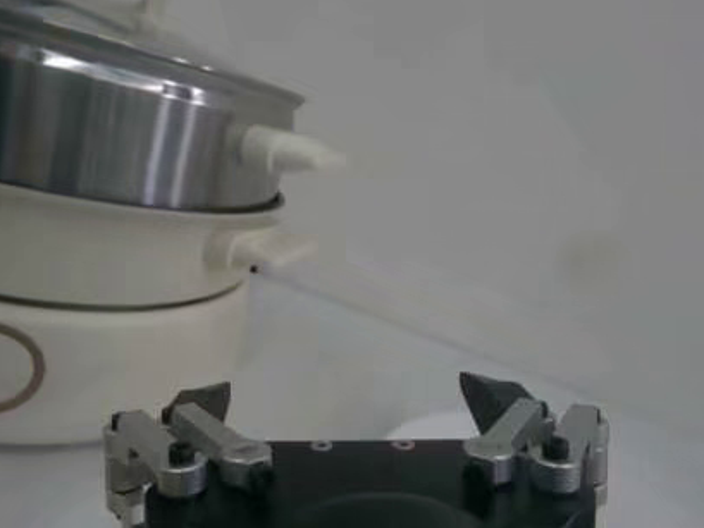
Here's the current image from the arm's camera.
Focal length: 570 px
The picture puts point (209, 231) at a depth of 310 millimetres.
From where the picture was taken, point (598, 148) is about 586 millimetres away.
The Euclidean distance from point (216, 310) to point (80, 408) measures 95 millimetres.
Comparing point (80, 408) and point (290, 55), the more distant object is point (290, 55).
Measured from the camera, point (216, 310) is 350 millimetres away.
